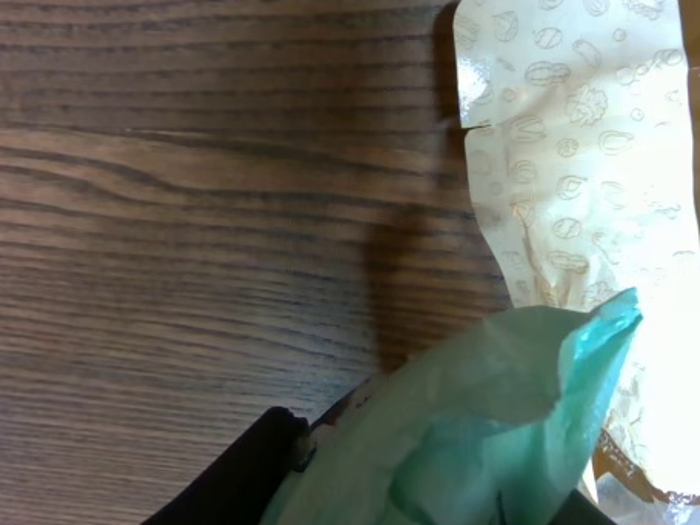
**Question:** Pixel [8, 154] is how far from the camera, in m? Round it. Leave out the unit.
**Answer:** 0.14

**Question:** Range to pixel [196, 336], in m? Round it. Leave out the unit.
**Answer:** 0.16

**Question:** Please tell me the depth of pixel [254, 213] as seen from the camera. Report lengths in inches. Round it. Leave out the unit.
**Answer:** 5

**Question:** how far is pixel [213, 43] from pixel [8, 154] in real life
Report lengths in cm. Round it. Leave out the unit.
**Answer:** 7

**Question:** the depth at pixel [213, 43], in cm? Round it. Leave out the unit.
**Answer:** 12

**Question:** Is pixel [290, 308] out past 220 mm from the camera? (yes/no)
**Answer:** No.

